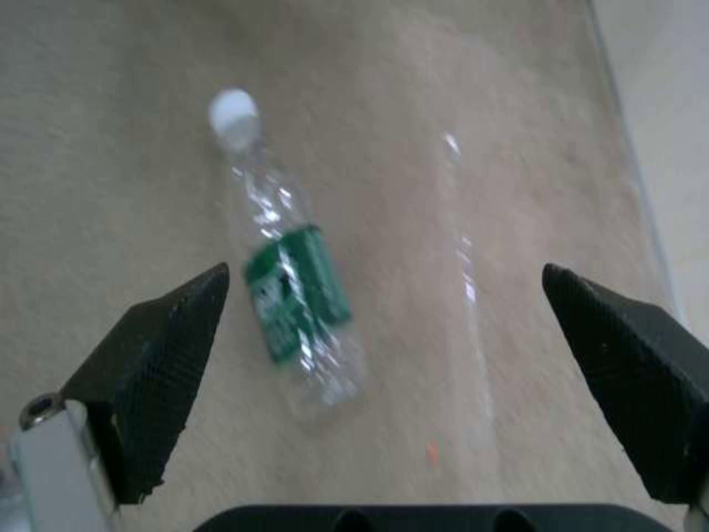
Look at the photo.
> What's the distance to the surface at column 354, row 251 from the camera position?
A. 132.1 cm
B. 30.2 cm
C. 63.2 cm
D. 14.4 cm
B.
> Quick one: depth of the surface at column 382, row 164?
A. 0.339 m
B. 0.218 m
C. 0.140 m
A.
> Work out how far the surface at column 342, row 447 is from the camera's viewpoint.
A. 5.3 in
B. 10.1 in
B.
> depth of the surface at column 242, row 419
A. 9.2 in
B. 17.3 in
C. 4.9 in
A.
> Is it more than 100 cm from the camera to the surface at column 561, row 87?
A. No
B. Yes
A.
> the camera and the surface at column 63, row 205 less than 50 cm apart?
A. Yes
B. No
A.
